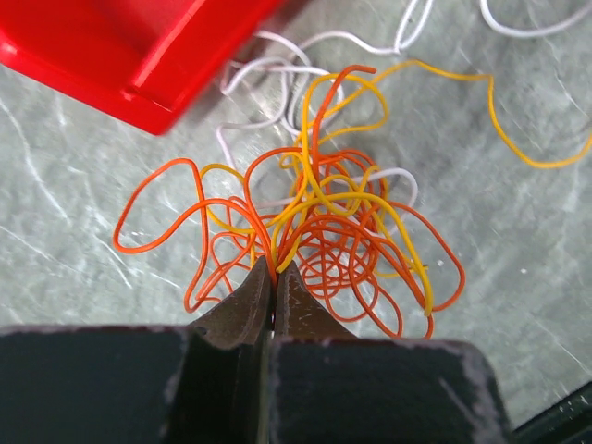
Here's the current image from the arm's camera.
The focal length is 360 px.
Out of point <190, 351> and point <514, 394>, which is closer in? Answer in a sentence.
Comparing how far point <190, 351> and point <514, 394> are from the camera, the nearer is point <190, 351>.

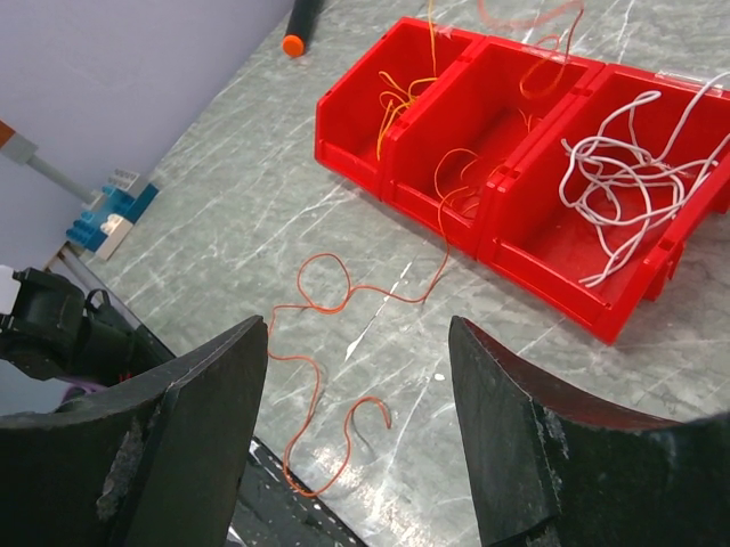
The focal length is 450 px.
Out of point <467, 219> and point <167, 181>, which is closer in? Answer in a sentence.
Comparing how far point <467, 219> and point <167, 181> are from the camera, the nearer is point <467, 219>.

